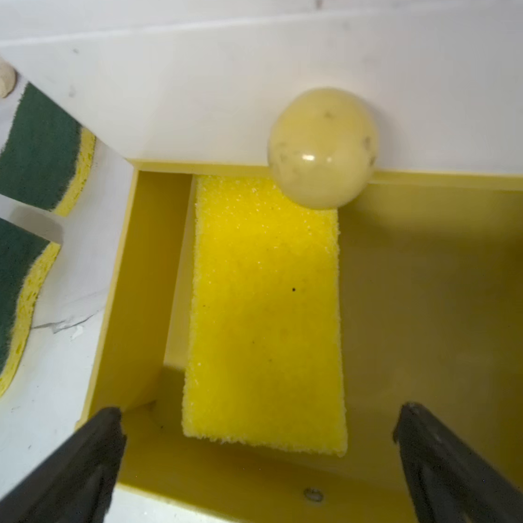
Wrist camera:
[request] Tell me whether the yellow sponge needs to go down or up in the image to reach the round knob.
(A) down
(B) up
[reply] (B) up
[request] To be at the yellow sponge, must the round knob go farther from the camera or closer to it?
(A) farther
(B) closer
[reply] (A) farther
[request] is the round knob more than 1 centimeter across
(A) No
(B) Yes
[reply] (B) Yes
